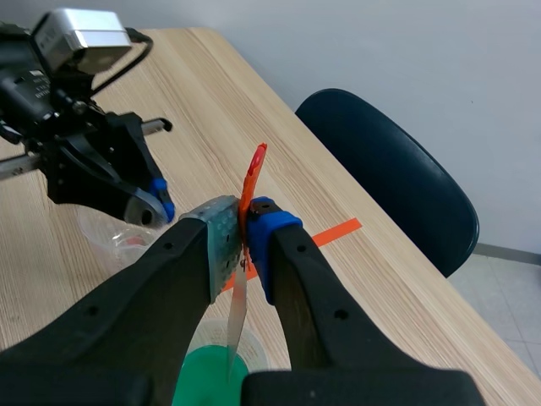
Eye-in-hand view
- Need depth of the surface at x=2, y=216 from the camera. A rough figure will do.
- 410 mm, roughly.
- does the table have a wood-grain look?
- yes, light wood grain
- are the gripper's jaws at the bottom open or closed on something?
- they're closed on a thin item with an orange-red top.
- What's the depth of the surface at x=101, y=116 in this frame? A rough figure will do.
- Close to 255 mm.
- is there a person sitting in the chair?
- no, the chair is empty.
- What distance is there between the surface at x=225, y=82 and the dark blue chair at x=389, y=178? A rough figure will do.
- About 396 mm apart.
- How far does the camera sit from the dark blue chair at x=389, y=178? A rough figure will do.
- Around 601 mm.
